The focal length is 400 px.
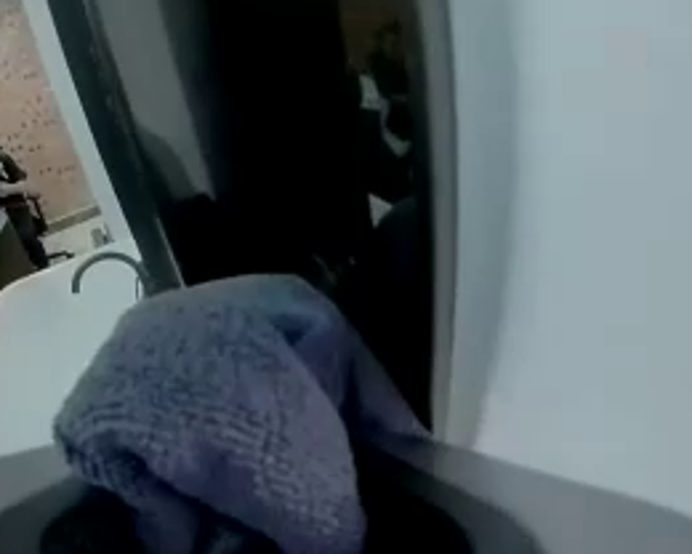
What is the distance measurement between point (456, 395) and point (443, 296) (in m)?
0.054

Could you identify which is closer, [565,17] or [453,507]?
[565,17]

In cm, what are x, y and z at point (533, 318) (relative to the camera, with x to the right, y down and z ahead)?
(3.8, 0.9, 8.1)

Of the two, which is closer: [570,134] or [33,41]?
[570,134]

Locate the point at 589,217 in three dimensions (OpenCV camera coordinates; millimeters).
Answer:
(39, -9, 62)

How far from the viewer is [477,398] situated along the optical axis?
0.105 metres

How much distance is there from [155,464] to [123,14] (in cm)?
11.7

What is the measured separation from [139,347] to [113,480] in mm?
26

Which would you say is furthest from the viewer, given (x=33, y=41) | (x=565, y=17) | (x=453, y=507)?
(x=33, y=41)

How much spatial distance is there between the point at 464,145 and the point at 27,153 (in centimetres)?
410.4

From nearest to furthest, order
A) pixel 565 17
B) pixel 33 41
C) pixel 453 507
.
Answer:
pixel 565 17
pixel 453 507
pixel 33 41

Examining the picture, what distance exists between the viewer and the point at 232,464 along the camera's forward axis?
69 millimetres

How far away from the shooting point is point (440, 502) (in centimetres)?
7.4

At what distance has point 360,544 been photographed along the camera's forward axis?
0.082 meters

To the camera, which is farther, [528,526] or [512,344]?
[512,344]

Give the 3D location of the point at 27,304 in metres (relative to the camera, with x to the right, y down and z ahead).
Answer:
(-1.330, 0.159, 1.379)

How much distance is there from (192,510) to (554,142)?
0.092 meters

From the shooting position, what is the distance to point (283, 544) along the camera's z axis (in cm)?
7.4

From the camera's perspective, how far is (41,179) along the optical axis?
2.959m

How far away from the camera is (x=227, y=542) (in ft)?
0.242

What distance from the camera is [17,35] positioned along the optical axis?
89.73 inches

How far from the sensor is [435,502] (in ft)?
0.242
